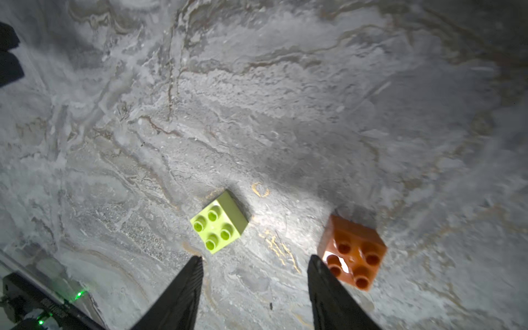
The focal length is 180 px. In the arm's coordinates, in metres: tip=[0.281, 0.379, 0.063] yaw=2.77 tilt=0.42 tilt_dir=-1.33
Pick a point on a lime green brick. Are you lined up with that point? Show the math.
Lime green brick: pixel (219, 223)
Where the gripper would land: (274, 222)
Gap right in the image ≈ -0.038 m
Gap up in the image ≈ 0.002 m
Image right, in the arm's axes = (cos(yaw), sin(yaw)) = (cos(2.77), sin(2.77)) = (-0.932, 0.363)
Image up, in the arm's axes = (-sin(yaw), cos(yaw)) = (-0.363, -0.932)
Move = gap right * image right + gap up * image up = -0.038 * (-0.932, 0.363) + 0.002 * (-0.363, -0.932) = (0.035, -0.016) m
Target = tip + move = (0.281, 0.379) + (0.035, -0.016) = (0.316, 0.363) m
Length of the move = sqrt(0.035^2 + (-0.016)^2) = 0.038 m
Lined up (within 0.02 m)? 0.038 >= 0.02, so no
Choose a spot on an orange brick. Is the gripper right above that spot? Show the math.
Orange brick: pixel (352, 248)
Where the gripper would land: (274, 222)
Gap right in the image ≈ 0.051 m
Gap up in the image ≈ 0.001 m
Image right, in the arm's axes = (cos(yaw), sin(yaw)) = (cos(2.77), sin(2.77)) = (-0.932, 0.363)
Image up, in the arm's axes = (-sin(yaw), cos(yaw)) = (-0.363, -0.932)
Move = gap right * image right + gap up * image up = 0.051 * (-0.932, 0.363) + 0.001 * (-0.363, -0.932) = (-0.048, 0.018) m
Target = tip + move = (0.281, 0.379) + (-0.048, 0.018) = (0.233, 0.397) m
Length of the move = sqrt((-0.048)^2 + 0.018^2) = 0.051 m
Lined up (within 0.02 m)? 0.051 >= 0.02, so no
